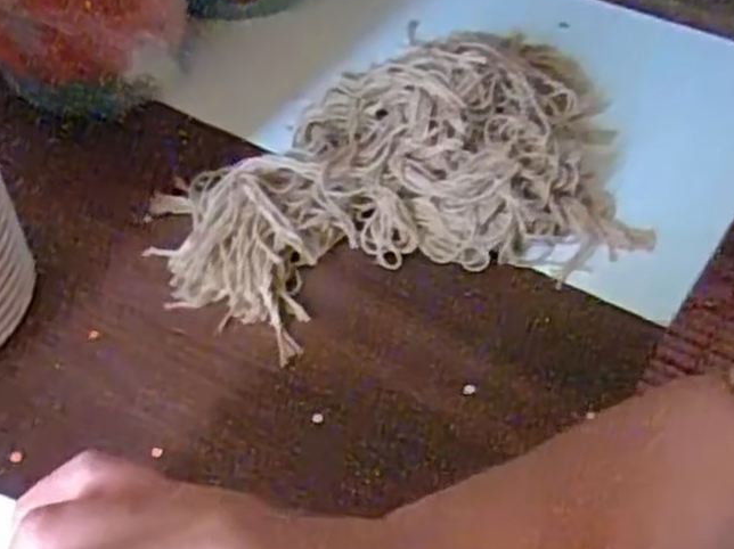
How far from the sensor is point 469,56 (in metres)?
0.607

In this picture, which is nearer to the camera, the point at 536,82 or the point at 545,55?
the point at 536,82

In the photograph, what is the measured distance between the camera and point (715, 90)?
895mm

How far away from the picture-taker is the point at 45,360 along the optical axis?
48.4 cm

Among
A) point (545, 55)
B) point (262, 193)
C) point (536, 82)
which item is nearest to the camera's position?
point (262, 193)

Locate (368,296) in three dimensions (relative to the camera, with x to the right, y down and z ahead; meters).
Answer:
(0.001, 0.013, 0.529)

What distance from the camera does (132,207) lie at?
56.3cm

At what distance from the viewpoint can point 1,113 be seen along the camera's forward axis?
0.565m

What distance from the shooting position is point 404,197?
55.0 centimetres

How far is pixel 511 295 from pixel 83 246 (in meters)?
0.260

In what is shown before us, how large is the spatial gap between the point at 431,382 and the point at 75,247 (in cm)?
22.8

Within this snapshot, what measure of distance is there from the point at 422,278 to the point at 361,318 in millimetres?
49

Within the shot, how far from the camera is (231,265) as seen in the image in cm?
52.1

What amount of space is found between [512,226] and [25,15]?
33.9 cm

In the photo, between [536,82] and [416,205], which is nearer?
[416,205]

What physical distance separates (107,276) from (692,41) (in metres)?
0.615

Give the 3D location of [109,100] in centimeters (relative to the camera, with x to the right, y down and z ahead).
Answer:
(-17.5, -11.8, 60.4)

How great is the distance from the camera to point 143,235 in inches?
21.94

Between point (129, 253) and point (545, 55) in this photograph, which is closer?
point (129, 253)

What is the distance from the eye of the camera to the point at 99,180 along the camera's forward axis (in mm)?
566

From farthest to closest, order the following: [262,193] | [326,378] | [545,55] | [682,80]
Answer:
[682,80] > [545,55] > [262,193] > [326,378]

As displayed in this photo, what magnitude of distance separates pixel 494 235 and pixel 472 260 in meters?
0.020

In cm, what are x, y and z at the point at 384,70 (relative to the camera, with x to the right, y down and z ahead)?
(1.2, -14.1, 60.9)
